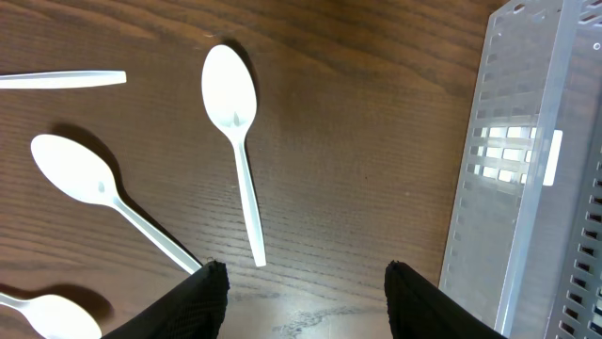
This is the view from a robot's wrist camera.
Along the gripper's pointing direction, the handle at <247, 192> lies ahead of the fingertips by 13.6cm.
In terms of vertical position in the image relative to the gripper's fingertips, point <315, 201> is further up.
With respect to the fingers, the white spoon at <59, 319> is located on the left.
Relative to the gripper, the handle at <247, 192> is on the left.
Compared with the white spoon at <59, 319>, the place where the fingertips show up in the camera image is higher.
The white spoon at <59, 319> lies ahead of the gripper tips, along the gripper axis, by 9.2cm.
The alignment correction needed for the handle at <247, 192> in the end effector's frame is 4.3cm left and 4.9cm down.
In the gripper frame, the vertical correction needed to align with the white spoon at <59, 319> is 14.0cm down.
